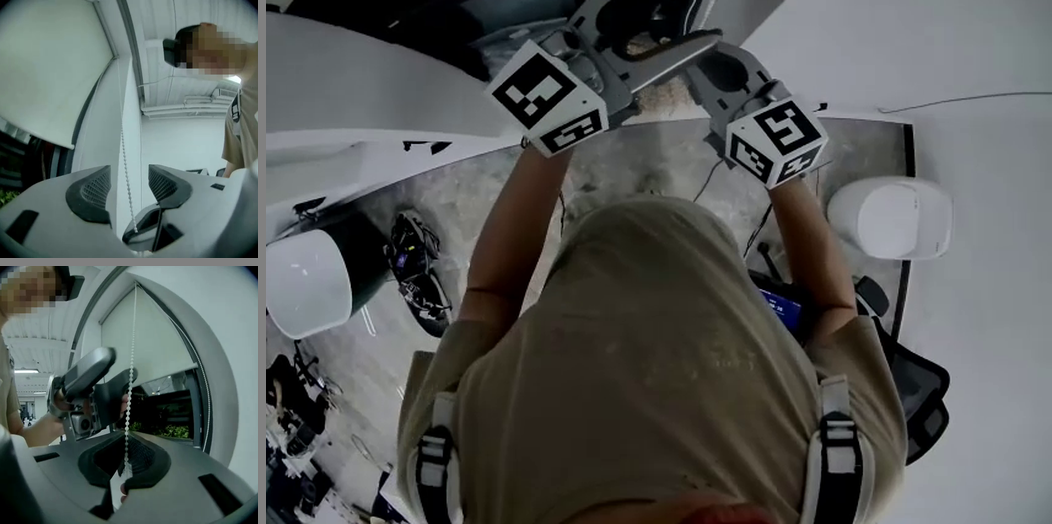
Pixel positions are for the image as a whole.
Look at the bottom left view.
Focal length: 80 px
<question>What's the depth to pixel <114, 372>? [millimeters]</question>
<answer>633 mm</answer>
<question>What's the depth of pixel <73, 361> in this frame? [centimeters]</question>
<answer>187 cm</answer>
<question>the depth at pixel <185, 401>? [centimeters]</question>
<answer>82 cm</answer>
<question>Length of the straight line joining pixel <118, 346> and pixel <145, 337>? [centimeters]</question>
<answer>28 cm</answer>
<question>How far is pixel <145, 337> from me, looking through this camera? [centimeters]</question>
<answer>42 cm</answer>
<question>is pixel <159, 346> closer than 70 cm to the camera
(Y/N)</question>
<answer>Y</answer>
